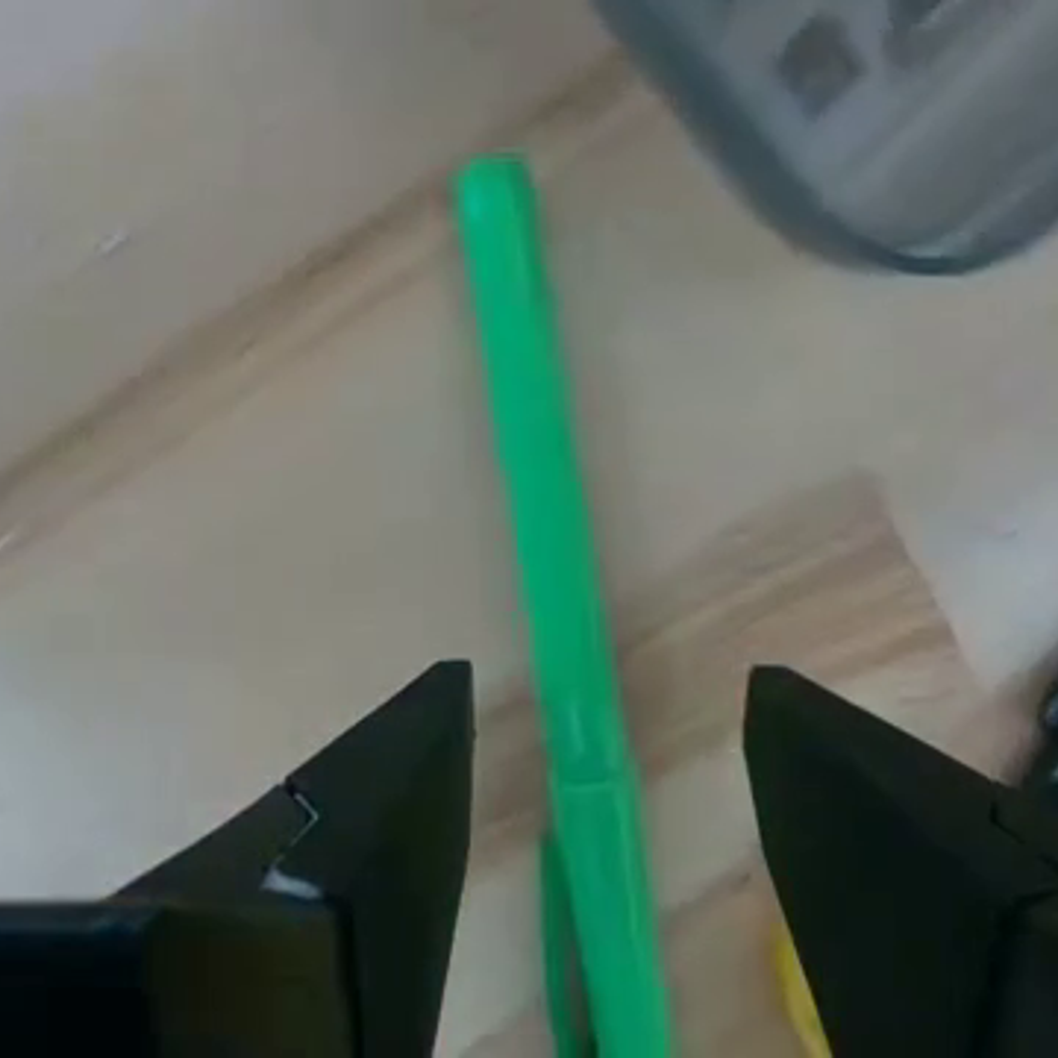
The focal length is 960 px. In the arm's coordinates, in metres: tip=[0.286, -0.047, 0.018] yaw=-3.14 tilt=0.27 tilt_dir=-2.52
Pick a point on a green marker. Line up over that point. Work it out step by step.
Green marker: pixel (548, 559)
Going straight down, the gripper lands at: (581, 668)
Offset right in the image ~ -0.004 m
Offset up in the image ~ 0.015 m
Image right, in the arm's axes = (cos(yaw), sin(yaw)) = (cos(-3.14), sin(-3.14)) = (-1.000, -0.002)
Image up, in the arm's axes = (-sin(yaw), cos(yaw)) = (0.002, -1.000)
Move = offset right * image right + offset up * image up = -0.004 * (-1.000, -0.002) + 0.015 * (0.002, -1.000) = (0.004, -0.015) m
Target = tip + move = (0.286, -0.047) + (0.004, -0.015) = (0.290, -0.062) m
Length of the move = sqrt(0.004**2 + (-0.015)**2) = 0.016 m
Lined up to begin with (within 0.02 m)? 0.016 < 0.02, so yes
